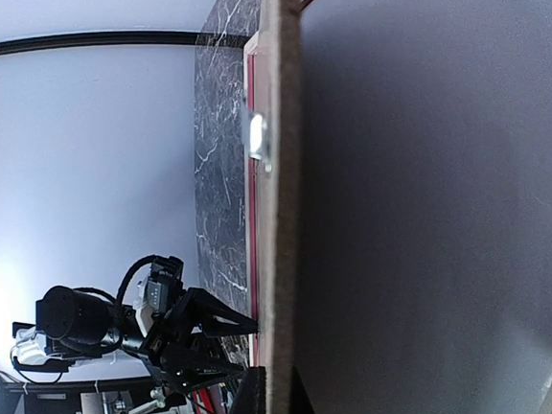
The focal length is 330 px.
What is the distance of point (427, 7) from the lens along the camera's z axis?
126 mm

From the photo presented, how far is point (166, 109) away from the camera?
80.8 centimetres

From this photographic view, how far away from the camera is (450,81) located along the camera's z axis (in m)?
0.124

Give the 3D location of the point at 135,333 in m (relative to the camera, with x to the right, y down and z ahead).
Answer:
(-0.154, 0.139, 0.319)

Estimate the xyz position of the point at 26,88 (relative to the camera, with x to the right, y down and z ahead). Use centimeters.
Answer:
(-66.3, -31.9, 66.1)

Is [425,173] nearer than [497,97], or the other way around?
[497,97]

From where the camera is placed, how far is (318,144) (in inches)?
9.31

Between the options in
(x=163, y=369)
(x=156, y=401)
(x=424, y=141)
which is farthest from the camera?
(x=156, y=401)

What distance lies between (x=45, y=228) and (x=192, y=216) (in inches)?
16.21

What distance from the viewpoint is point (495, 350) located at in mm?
107

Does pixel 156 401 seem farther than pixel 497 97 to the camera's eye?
Yes

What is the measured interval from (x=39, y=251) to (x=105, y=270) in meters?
0.198

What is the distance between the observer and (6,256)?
68.0 centimetres

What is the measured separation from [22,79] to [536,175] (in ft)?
3.313

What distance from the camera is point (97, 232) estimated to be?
0.780m

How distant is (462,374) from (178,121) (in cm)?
83.6

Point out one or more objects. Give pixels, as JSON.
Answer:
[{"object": "board", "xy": [281, 221]}]

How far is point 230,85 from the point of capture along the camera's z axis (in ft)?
1.515
